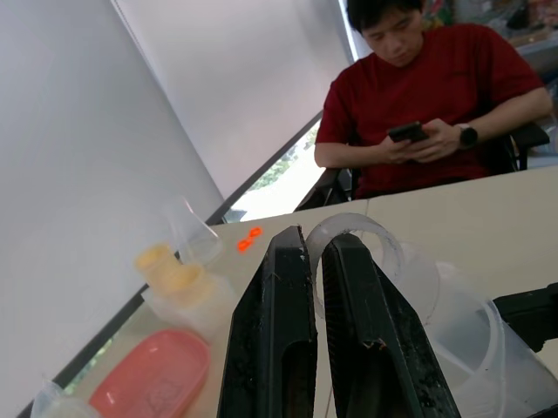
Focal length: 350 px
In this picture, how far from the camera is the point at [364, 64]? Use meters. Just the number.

1.025

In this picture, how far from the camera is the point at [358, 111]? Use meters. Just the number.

1.016

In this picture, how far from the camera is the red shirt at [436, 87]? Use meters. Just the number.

0.923

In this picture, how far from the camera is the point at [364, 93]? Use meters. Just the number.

1.008

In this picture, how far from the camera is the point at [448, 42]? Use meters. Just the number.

0.932

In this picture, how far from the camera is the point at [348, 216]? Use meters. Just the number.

0.095

